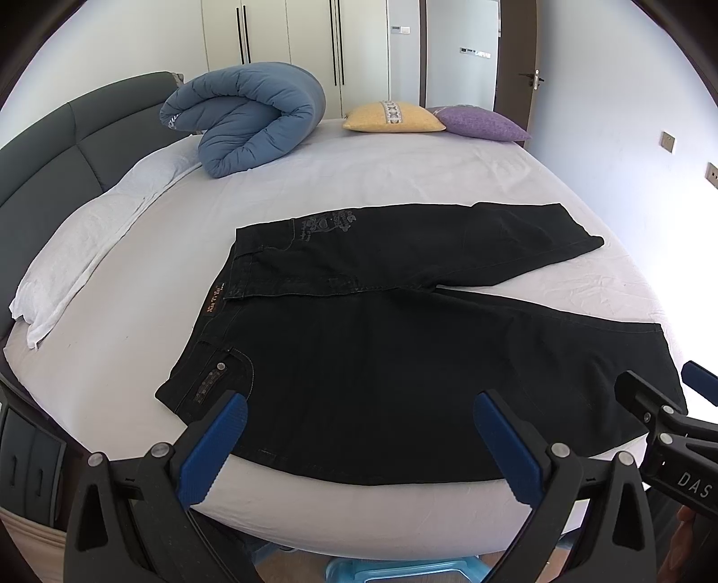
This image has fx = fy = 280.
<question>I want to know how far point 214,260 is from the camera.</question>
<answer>19.1 inches.</answer>
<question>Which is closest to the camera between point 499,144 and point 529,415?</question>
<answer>Point 529,415.</answer>
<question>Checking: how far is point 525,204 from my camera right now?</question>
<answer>21.0 inches.</answer>
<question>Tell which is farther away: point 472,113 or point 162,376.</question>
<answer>Point 472,113.</answer>
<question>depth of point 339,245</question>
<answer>17.7 inches.</answer>
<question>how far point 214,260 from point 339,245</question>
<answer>10.0 inches.</answer>
